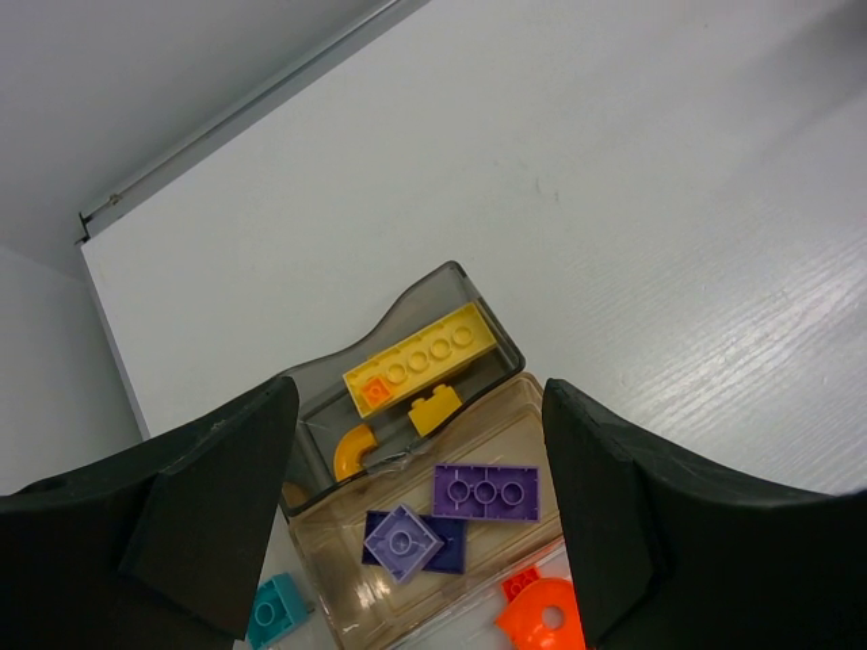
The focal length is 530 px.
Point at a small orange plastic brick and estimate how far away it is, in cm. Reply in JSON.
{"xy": [529, 576], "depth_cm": 30.3}
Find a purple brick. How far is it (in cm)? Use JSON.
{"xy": [492, 493], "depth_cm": 31.2}
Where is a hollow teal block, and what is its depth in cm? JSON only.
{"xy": [278, 605], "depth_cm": 32.1}
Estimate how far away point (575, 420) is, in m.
0.115
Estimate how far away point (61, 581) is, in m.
0.060
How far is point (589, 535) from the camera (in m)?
0.105
